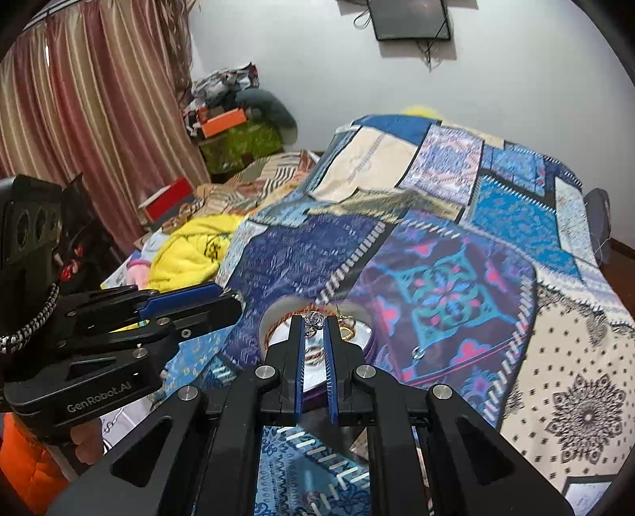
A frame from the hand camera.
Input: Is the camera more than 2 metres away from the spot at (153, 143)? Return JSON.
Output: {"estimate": false}
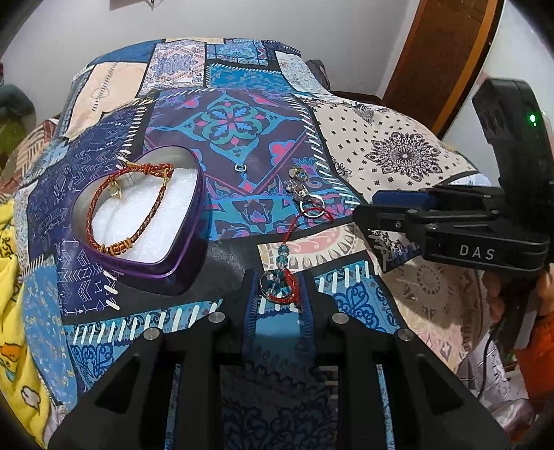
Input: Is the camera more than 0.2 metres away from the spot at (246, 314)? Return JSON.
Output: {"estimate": false}
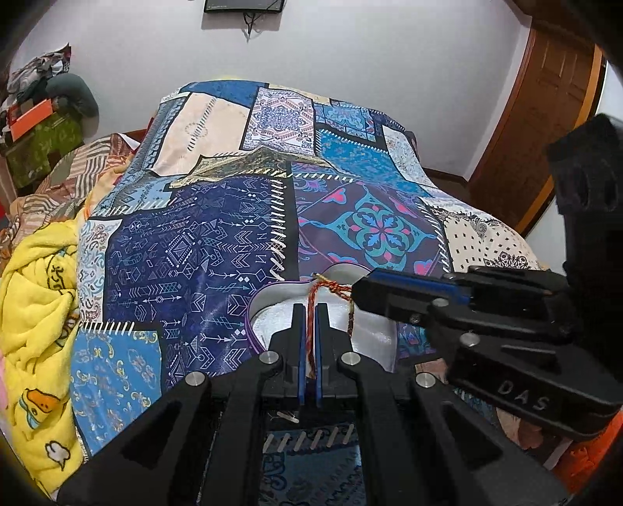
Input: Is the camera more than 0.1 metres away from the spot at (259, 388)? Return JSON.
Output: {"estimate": false}
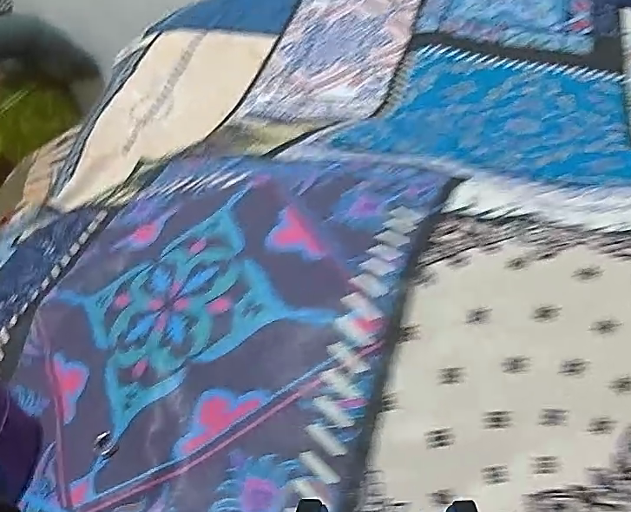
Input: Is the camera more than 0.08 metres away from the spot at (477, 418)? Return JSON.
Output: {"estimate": true}
